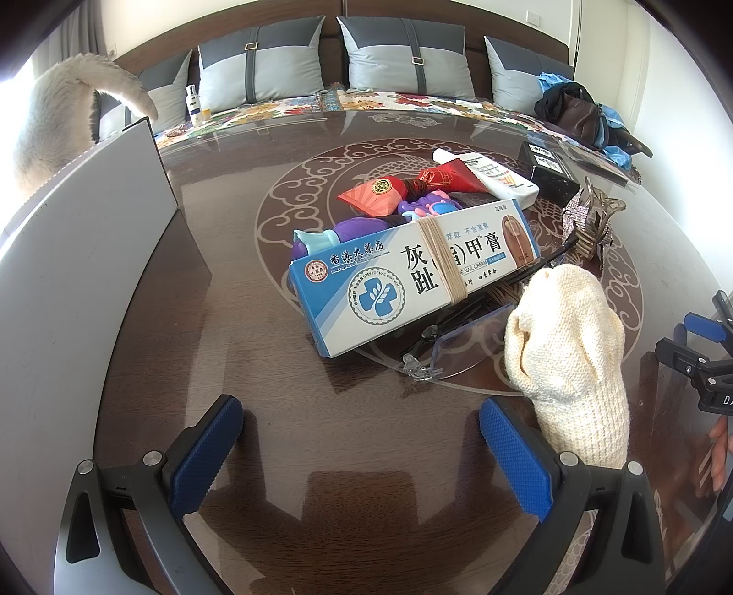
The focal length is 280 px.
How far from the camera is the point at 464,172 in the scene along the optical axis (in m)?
0.205

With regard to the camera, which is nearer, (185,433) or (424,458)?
(185,433)

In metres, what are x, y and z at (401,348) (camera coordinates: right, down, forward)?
(0.020, 0.015, 0.132)

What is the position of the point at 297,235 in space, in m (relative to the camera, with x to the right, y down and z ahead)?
(-0.029, -0.039, 0.129)

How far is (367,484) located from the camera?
0.096 metres

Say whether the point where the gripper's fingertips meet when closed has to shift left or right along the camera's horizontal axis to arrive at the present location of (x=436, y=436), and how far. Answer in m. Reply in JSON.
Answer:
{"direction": "right", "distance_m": 0.033}

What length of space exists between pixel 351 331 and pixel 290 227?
4.52 inches

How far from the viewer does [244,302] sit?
14.9cm

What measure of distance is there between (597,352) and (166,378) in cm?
19.5

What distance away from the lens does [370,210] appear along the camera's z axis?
173 mm

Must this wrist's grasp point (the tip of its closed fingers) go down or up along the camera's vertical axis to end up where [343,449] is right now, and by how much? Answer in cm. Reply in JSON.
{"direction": "down", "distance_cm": 1.8}

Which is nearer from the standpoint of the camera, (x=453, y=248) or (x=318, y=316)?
(x=318, y=316)

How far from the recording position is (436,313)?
0.144 m

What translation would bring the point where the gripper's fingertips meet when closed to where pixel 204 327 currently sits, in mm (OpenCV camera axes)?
(-85, -29, 9)

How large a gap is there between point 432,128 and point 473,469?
1.425 ft

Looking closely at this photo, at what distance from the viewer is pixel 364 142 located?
0.966ft

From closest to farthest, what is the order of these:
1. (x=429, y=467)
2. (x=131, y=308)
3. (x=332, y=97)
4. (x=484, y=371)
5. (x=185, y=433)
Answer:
(x=185, y=433) → (x=429, y=467) → (x=484, y=371) → (x=131, y=308) → (x=332, y=97)

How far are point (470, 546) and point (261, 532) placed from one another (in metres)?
0.083

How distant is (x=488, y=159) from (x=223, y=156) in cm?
32.2

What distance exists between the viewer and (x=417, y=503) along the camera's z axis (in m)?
0.091

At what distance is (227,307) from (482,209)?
0.496 feet

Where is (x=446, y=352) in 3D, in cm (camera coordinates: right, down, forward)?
(4.2, 1.7, 13.0)

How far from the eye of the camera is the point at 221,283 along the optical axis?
159 millimetres

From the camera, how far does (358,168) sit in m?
0.246

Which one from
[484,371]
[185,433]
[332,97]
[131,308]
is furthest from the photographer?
[332,97]

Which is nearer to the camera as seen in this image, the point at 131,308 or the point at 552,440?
the point at 552,440

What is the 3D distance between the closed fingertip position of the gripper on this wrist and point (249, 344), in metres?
0.058
